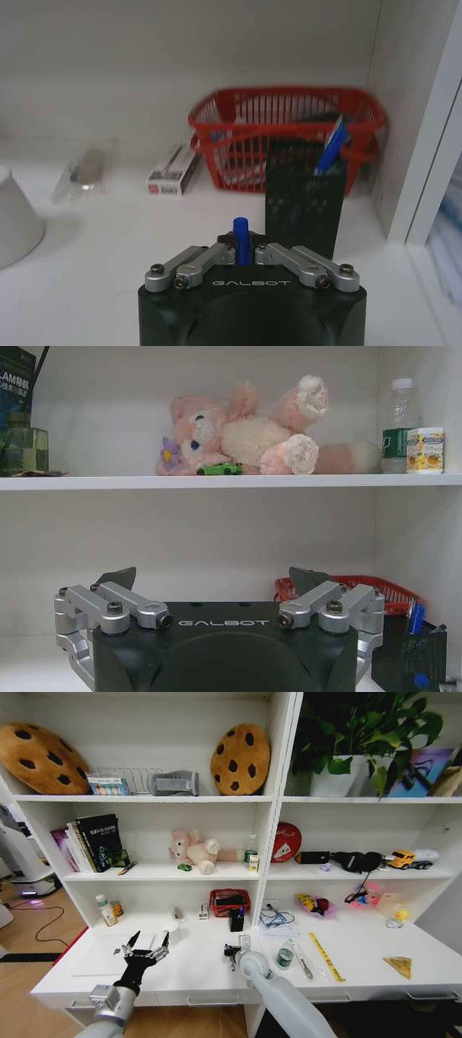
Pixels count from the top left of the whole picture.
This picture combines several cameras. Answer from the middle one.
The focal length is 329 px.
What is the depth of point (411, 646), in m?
0.488
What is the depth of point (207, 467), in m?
0.573
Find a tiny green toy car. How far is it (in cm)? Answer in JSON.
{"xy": [220, 468], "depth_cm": 55.5}
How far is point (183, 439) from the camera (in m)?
0.637
